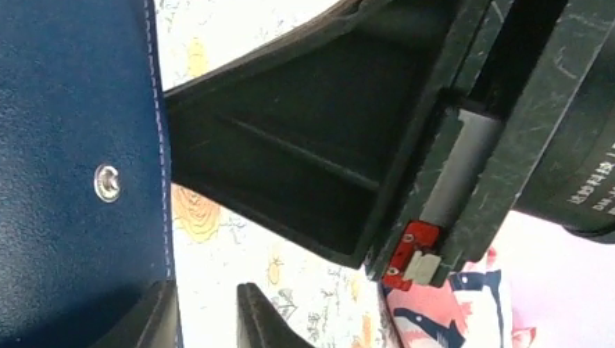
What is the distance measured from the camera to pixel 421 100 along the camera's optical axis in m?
0.147

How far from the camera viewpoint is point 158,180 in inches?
5.99

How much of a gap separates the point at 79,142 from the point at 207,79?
45 millimetres

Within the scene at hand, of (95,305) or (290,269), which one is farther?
(290,269)

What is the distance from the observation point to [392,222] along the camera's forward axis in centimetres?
15.5

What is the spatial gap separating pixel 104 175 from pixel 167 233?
0.027 m

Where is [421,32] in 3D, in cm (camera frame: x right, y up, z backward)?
(2.6, 3.3, -14.9)

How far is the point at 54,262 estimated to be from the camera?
11.9 cm

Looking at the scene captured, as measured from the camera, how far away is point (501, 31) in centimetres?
15.3

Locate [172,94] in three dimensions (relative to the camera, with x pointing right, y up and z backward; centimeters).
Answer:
(-3.8, 2.2, -16.6)

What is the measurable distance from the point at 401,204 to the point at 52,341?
0.289ft

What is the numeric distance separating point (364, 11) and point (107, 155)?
6.9 cm

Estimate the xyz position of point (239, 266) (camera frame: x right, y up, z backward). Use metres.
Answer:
(-0.030, -0.040, -0.252)

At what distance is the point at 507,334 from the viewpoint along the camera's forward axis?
1.762ft

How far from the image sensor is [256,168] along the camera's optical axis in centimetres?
17.0

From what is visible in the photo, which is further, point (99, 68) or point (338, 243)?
point (338, 243)

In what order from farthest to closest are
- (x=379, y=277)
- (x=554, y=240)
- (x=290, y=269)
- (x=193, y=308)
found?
1. (x=554, y=240)
2. (x=290, y=269)
3. (x=193, y=308)
4. (x=379, y=277)

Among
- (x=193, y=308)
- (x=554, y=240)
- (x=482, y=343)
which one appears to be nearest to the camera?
(x=193, y=308)

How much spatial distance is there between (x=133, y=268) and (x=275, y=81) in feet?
0.203

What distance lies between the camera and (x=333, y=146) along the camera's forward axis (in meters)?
0.165

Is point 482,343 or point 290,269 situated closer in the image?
point 290,269

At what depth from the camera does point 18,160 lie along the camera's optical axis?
114mm

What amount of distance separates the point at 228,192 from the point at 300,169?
0.072 feet
